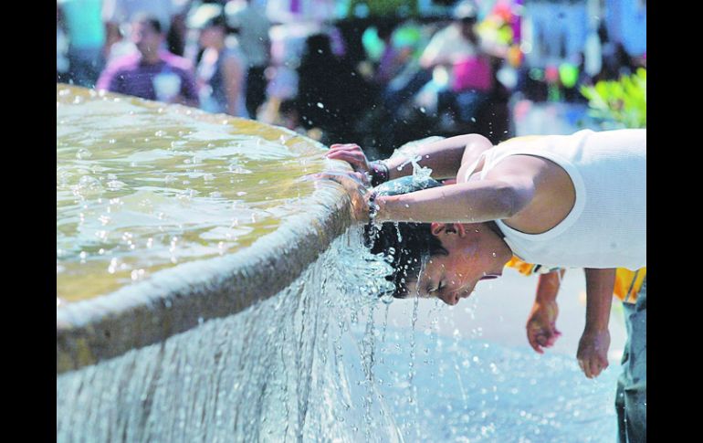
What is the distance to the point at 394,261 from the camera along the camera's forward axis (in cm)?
586

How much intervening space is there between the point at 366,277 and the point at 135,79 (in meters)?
7.21

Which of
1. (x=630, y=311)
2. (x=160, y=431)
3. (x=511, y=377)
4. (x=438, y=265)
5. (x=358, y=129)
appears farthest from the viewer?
(x=358, y=129)

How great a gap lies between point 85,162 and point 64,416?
9.59ft

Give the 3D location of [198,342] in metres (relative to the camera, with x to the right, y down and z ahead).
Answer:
(-0.25, 0.20, 3.10)

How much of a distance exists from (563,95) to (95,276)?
11.3m

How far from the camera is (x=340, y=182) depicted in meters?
5.02

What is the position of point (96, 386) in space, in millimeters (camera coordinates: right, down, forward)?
(-370, 240, 2721)

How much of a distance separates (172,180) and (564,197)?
1314 millimetres

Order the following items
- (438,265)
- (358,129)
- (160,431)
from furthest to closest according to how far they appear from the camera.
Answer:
1. (358,129)
2. (438,265)
3. (160,431)

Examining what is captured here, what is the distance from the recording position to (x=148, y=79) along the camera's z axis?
12.5m

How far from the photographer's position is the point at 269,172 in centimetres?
542

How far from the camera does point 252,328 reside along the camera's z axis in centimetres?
347

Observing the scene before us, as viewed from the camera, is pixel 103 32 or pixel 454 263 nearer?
pixel 454 263

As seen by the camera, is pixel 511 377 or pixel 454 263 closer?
pixel 454 263

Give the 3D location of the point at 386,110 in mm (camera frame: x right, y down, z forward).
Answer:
(245, -778, 13102)

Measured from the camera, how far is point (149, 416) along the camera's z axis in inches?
120

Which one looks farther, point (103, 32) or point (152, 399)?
point (103, 32)

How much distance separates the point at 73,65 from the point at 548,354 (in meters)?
5.89

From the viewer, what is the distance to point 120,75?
12.5m

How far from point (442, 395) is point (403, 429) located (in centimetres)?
103

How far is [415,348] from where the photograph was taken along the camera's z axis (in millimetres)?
9125

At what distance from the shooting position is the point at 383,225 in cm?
579
